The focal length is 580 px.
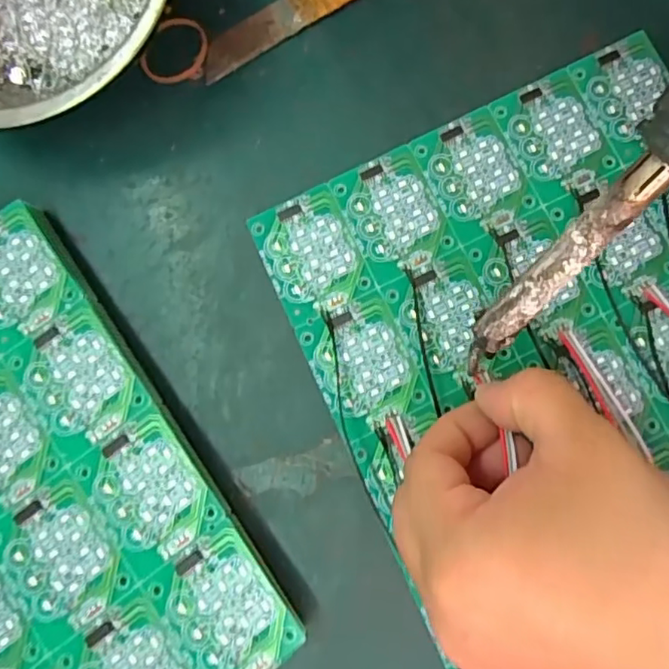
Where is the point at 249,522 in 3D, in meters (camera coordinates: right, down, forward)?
(-0.030, 0.069, 0.243)

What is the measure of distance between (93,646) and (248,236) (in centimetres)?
15.5

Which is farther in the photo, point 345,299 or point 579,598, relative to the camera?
point 345,299

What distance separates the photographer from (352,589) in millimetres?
236

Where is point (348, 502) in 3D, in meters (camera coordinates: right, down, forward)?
(0.008, 0.062, 0.235)

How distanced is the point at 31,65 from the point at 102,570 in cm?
20.9

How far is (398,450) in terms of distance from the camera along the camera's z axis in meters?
0.231

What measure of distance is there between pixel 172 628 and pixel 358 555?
0.222 ft

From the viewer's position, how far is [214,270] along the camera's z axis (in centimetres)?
24.8

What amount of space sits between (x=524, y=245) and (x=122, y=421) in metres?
0.169

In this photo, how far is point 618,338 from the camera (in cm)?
21.9

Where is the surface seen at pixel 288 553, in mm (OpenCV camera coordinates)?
(-15, 81, 242)

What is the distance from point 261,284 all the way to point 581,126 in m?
0.150

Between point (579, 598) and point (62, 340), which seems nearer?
point (579, 598)

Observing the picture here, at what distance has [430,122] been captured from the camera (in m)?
0.233

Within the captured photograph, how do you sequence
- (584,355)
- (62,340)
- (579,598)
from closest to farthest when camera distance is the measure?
(579,598) < (584,355) < (62,340)

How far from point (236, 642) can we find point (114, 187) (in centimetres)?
18.3

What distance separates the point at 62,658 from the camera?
0.781 feet

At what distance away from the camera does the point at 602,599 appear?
0.487ft

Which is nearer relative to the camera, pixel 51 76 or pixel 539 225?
pixel 539 225

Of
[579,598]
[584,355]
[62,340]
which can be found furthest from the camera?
[62,340]

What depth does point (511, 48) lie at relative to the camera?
0.745 ft

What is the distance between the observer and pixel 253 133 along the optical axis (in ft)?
0.803
